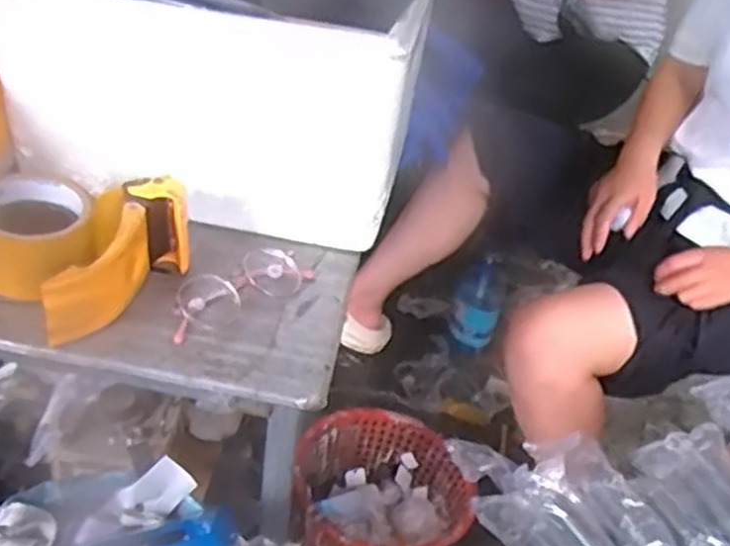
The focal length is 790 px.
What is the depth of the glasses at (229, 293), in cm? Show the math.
Edges: (172, 333), (315, 272)
Actual span ≈ 12.2 cm
Span in pixels = sqrt((315 - 172)^2 + (333 - 272)^2) = 155 px
Depth = focal length * actual span / span in pixels = 790 * 12.2 / 155 = 62.2 cm
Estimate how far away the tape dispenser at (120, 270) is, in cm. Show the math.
Edges: (40, 304), (187, 205)
Actual span ≈ 13.6 cm
Span in pixels = sqrt((187 - 40)^2 + (304 - 205)^2) = 177 px
Depth = focal length * actual span / span in pixels = 790 * 13.6 / 177 = 60.7 cm
